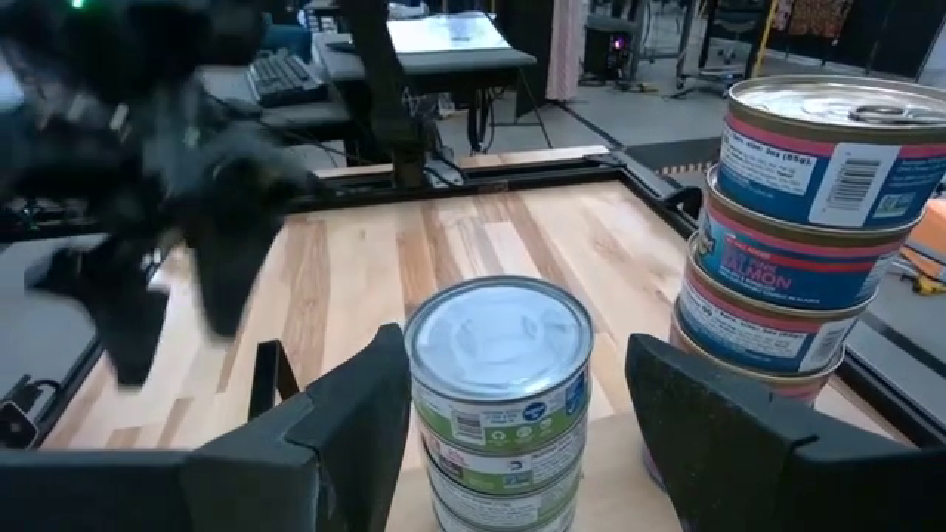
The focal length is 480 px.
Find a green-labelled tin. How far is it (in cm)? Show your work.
Pixel: (518, 473)
Opposite edges: (433, 459), (579, 455)
Size in the image = sqrt((579 - 433)**2 + (459 - 455)**2) = 146 px
Physical size ~ 6.8 cm
Distance from the camera = focal length * physical size / size in the image = 480 * 6.8 / 146 = 22.4 cm
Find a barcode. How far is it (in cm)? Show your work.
Pixel: (859, 170)
Opposite edges: (841, 209), (864, 158)
Size in the image = sqrt((864 - 841)**2 + (209 - 158)**2) = 56 px
Physical size ~ 2.0 cm
Distance from the camera = focal length * physical size / size in the image = 480 * 2.0 / 56 = 17.1 cm
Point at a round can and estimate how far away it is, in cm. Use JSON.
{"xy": [832, 155], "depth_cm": 17.4}
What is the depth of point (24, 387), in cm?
41.1
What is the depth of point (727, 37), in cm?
470.0
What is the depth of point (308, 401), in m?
0.071
